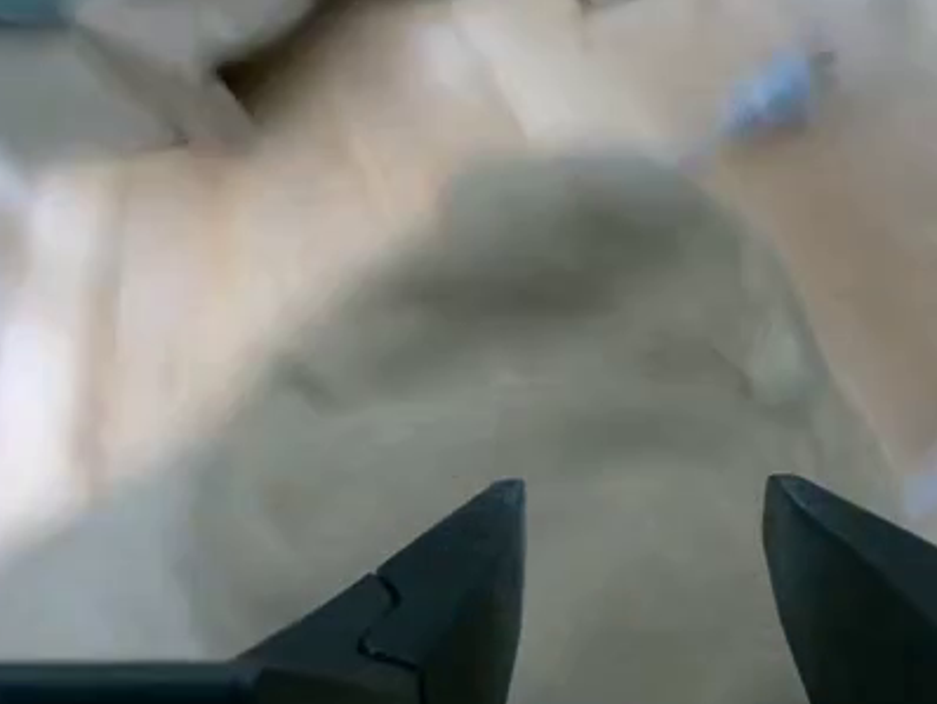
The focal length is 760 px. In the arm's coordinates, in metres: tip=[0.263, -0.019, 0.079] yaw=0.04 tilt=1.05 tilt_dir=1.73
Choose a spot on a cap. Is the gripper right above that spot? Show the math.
Cap: pixel (542, 375)
Going straight down, the gripper lands at: (682, 663)
Gap right in the image ≈ -0.031 m
Gap up in the image ≈ 0.078 m
Image right, in the arm's axes = (cos(yaw), sin(yaw)) = (cos(0.04), sin(0.04)) = (0.999, 0.040)
Image up, in the arm's axes = (-sin(yaw), cos(yaw)) = (-0.040, 0.999)
Move = gap right × image right + gap up × image up = -0.031 × (0.999, 0.040) + 0.078 × (-0.040, 0.999) = (-0.034, 0.077) m
Goal = tip + move = (0.263, -0.019) + (-0.034, 0.077) = (0.229, 0.058) m
Distance to move = √((-0.034)² + 0.077²) = 0.084 m
Lined up (within 0.02 m)? 0.084 ≥ 0.02, so no
